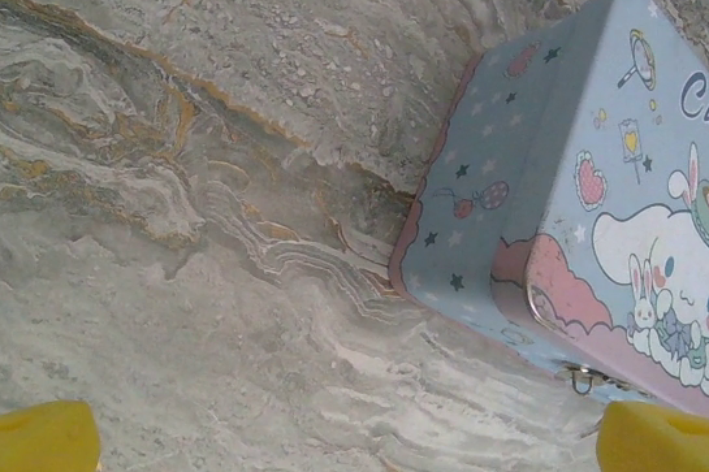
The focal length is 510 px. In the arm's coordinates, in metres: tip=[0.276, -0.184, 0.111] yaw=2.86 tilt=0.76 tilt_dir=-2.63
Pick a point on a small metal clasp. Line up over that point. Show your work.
Small metal clasp: pixel (580, 376)
Spot straight below the gripper: (187, 352)
Error right in the image ≈ 0.148 m
Error up in the image ≈ -0.016 m
Image right, in the arm's axes = (cos(yaw), sin(yaw)) = (cos(2.86), sin(2.86)) = (-0.961, 0.278)
Image up, in the arm's axes = (-sin(yaw), cos(yaw)) = (-0.278, -0.961)
Move = error right × image right + error up × image up = 0.148 × (-0.961, 0.278) + (-0.016) × (-0.278, -0.961) = (-0.138, 0.057) m
Target = tip + move = (0.276, -0.184) + (-0.138, 0.057) = (0.138, -0.127) m
Length of the move = √((-0.138)² + 0.057²) = 0.149 m
Lined up already (within 0.02 m)? 0.149 ≥ 0.02, so no
